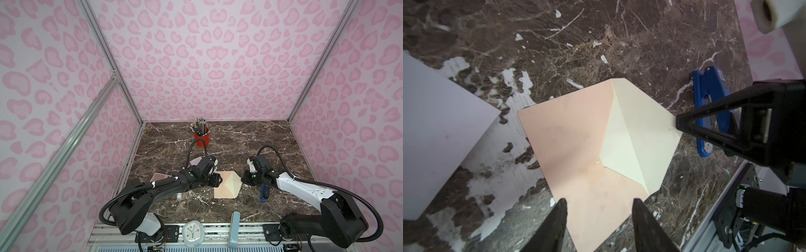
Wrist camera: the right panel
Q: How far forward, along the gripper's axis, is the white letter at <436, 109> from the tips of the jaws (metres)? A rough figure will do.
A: 0.04 m
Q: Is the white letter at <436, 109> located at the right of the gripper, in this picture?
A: nope
